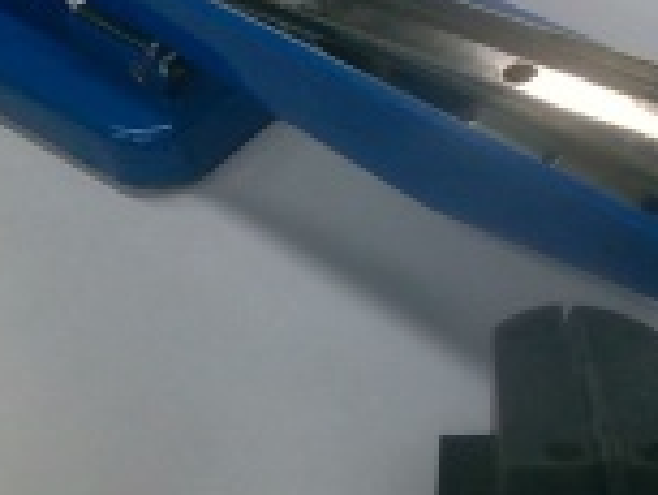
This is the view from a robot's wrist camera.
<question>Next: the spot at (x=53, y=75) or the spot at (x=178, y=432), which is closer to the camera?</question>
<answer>the spot at (x=178, y=432)</answer>
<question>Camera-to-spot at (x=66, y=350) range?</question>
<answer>0.139 metres</answer>
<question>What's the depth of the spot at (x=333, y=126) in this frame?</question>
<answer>0.128 metres</answer>
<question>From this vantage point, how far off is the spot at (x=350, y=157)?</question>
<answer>0.129 metres</answer>
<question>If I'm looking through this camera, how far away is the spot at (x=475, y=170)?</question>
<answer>0.111 metres</answer>
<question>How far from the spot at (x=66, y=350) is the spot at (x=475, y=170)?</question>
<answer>0.065 metres</answer>
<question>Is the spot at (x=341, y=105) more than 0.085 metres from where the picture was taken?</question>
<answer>yes</answer>
